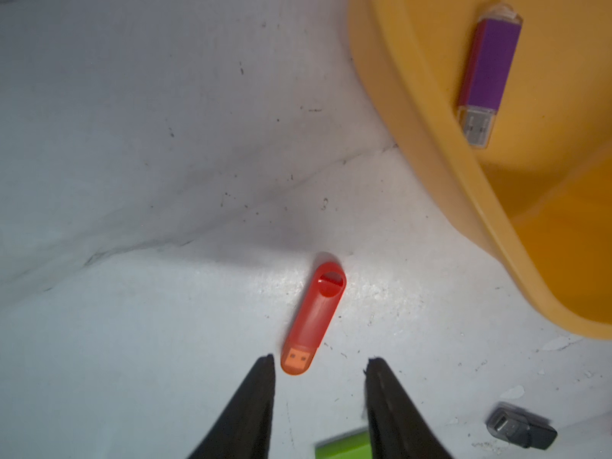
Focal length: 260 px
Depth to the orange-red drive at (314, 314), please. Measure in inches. 5 inches.
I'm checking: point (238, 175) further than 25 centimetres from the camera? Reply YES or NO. NO.
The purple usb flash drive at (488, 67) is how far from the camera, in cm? 10 centimetres.
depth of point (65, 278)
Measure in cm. 13 centimetres.
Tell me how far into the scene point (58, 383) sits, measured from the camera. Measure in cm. 15 centimetres.
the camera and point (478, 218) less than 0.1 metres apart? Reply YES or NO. YES.
